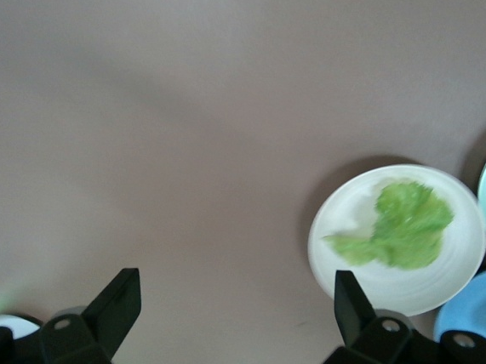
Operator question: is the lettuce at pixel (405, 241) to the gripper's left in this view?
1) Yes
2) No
2) No
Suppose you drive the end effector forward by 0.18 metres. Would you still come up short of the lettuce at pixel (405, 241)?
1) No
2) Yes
2) Yes
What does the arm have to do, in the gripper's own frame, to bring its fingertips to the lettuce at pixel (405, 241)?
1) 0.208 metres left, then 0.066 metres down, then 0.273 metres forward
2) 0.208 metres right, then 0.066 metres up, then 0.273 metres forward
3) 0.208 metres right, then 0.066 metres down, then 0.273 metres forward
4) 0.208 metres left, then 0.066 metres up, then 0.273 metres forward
3) 0.208 metres right, then 0.066 metres down, then 0.273 metres forward
